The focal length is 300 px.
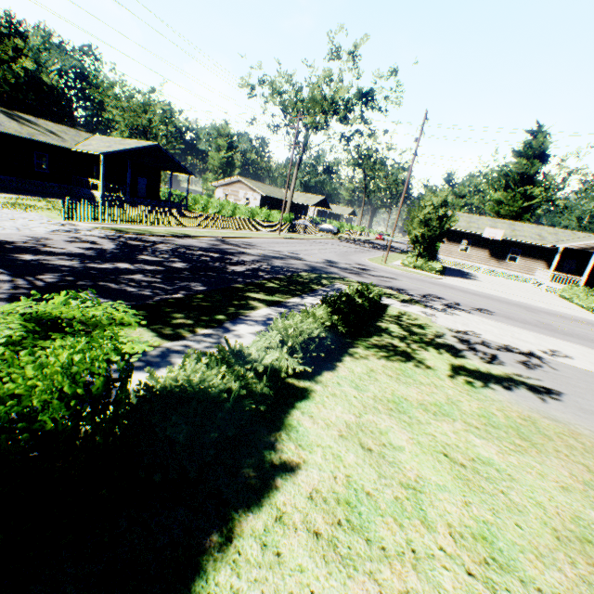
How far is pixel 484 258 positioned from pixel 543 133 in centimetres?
2133

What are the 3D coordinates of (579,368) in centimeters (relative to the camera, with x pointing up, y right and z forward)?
(-224, 893, 938)

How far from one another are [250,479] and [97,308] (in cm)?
247

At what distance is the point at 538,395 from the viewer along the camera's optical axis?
6.94 metres

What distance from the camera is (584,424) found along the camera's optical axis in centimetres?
607

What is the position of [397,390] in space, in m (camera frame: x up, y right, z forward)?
(-1.87, 2.02, 5.95)

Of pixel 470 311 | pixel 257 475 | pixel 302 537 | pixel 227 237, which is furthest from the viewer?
pixel 227 237

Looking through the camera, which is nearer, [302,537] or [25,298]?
[25,298]

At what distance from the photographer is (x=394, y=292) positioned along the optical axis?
14.6 m

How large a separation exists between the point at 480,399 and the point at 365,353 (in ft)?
8.37

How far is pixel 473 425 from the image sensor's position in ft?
17.4

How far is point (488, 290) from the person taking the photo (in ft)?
72.1

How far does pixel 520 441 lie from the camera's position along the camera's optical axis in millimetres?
5105

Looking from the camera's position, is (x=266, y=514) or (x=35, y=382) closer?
(x=35, y=382)

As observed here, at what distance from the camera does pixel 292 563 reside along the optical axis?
2.68 m

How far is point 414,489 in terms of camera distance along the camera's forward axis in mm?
3719

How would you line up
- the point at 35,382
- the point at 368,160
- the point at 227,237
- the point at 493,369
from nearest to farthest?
1. the point at 35,382
2. the point at 493,369
3. the point at 227,237
4. the point at 368,160

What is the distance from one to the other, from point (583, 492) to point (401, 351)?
4.13 meters

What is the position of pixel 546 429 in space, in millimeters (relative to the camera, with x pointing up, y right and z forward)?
(-2507, 4723, 5629)

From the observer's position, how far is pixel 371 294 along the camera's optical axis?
1084cm

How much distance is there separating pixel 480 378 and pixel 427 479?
14.3ft

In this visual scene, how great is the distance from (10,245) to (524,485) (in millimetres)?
15004
